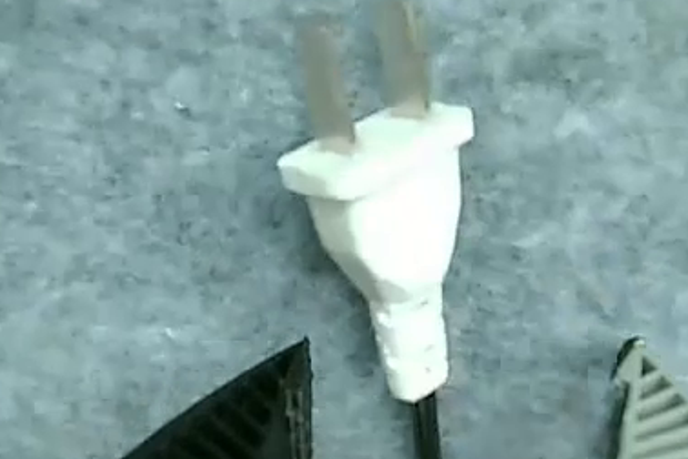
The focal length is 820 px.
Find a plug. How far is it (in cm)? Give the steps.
Location: (383, 206)
Edges: (286, 186), (459, 204)
Span in the image = √((459 - 286)² + (204 - 186)²) = 174 px
Physical span ≈ 2.3 cm
Depth = focal length × physical span / span in the image = 820 × 2.3 / 174 = 10.8 cm
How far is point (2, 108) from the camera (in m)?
0.11
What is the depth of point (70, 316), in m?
0.12
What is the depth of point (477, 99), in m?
0.11
